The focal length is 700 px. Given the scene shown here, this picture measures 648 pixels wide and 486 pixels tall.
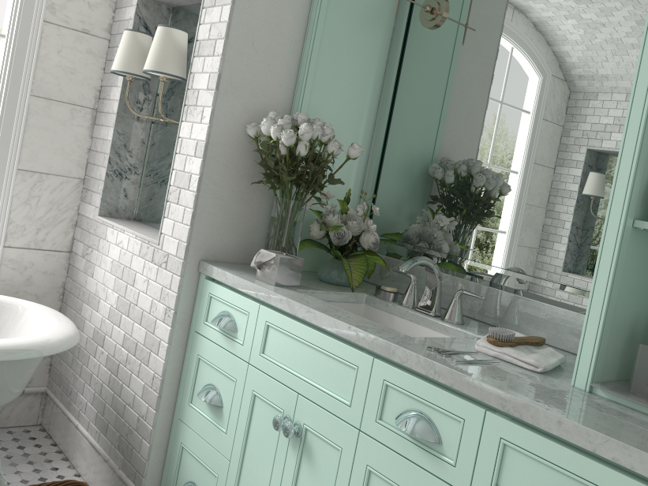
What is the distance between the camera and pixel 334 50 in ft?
9.56

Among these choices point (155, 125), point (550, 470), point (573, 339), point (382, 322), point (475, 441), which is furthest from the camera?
point (155, 125)

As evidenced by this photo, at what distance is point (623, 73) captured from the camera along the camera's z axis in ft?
7.29

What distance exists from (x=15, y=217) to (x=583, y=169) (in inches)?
105

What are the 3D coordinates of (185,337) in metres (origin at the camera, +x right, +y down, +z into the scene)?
(-0.55, 0.37, 2.81)

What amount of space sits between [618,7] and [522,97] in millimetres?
442

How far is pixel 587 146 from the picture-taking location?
230 centimetres

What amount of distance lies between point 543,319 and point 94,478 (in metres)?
2.09

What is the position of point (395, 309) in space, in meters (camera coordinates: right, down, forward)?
(0.26, 0.25, 2.61)

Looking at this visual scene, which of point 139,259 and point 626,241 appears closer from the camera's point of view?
point 626,241

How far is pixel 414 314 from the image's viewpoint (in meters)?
2.52

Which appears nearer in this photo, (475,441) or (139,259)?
(475,441)

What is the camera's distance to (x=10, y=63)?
3347mm

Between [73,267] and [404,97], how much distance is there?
1.92m

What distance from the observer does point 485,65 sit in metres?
2.67

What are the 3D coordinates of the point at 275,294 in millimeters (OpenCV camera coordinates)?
(-163, 172, 2365)

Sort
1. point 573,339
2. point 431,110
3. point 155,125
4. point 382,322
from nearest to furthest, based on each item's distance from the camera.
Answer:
point 573,339 → point 382,322 → point 431,110 → point 155,125

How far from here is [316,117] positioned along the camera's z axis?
2.68 metres

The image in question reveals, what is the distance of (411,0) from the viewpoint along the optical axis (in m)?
2.82

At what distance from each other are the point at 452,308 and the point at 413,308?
0.64ft

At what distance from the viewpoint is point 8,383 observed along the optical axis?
268 cm

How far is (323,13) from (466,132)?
30.4 inches

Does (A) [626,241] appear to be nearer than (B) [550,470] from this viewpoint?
No
